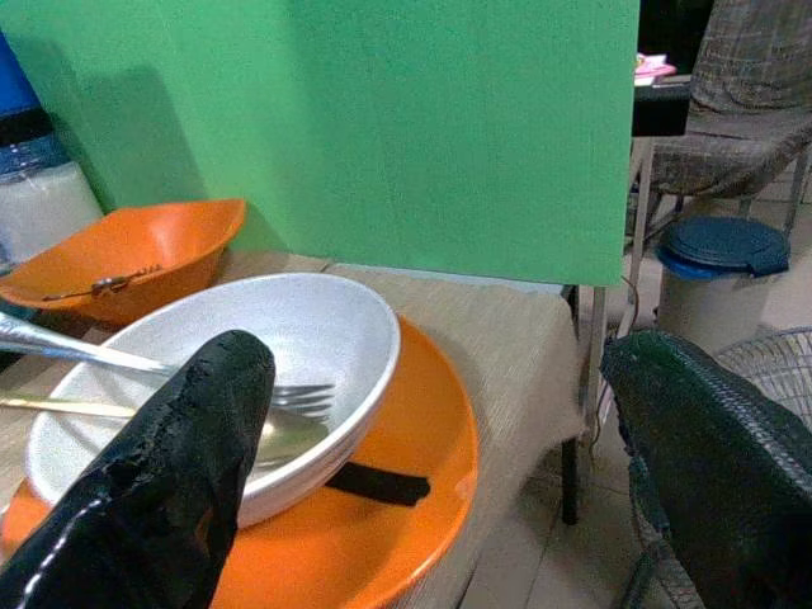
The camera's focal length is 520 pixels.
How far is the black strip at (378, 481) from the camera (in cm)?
23.6
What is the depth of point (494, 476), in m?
0.252
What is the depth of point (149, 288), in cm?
37.3
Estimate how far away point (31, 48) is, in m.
0.519
